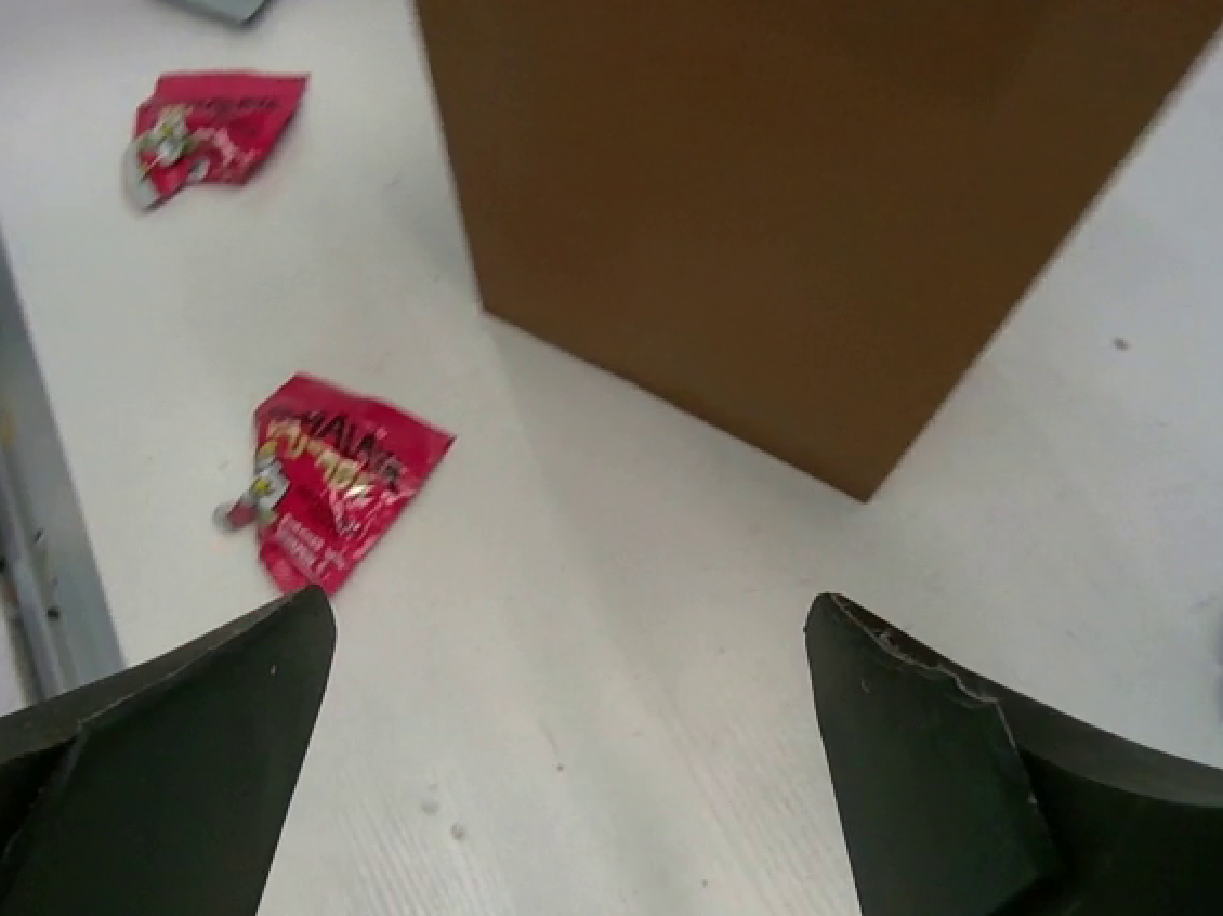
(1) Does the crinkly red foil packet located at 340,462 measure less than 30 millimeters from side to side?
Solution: no
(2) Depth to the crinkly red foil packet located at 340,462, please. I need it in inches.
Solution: I'd say 15.0 inches.
